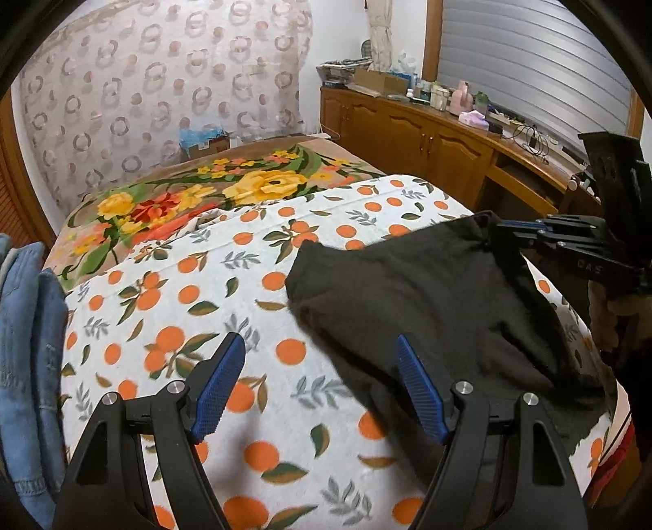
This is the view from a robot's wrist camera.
**Question:** Guess how far the spot at pixel <273, 147> is from the lens. Answer in m.
**Answer:** About 1.152 m

**Question:** which of the spot at pixel <212, 70> and the spot at pixel <275, 483> does the camera see from farther away
**Answer:** The spot at pixel <212, 70>

**Question:** What is the depth separation between the spot at pixel <209, 338> and the spot at pixel <285, 121>, the farther of the two (m)?
**Answer:** About 1.503 m

**Question:** I'd like the distance from the camera to the spot at pixel <434, 377>. Answer in m.
**Answer:** About 0.078 m

**Question:** Where along the depth axis is the spot at pixel <441, 327>, counting from the camera (m)?
**Answer:** About 0.162 m

**Question:** What's the as-the-crow-flies distance from the spot at pixel <209, 338> to the spot at pixel <273, 147> (m)?
**Answer:** About 1.214 m

